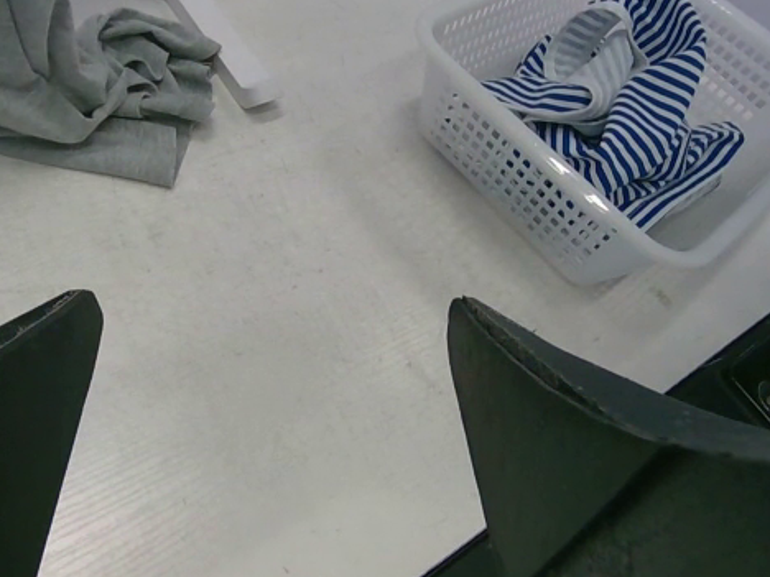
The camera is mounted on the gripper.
Q1. Compute the lateral displacement of the striped garment at 626,96 from the center of the fingertips. Answer in cm.
A1. right 25 cm

Q2. In the direction the fingers point, how far is the striped garment at 626,96 ahead of the jaws? Answer in cm.
A2. approx. 30 cm

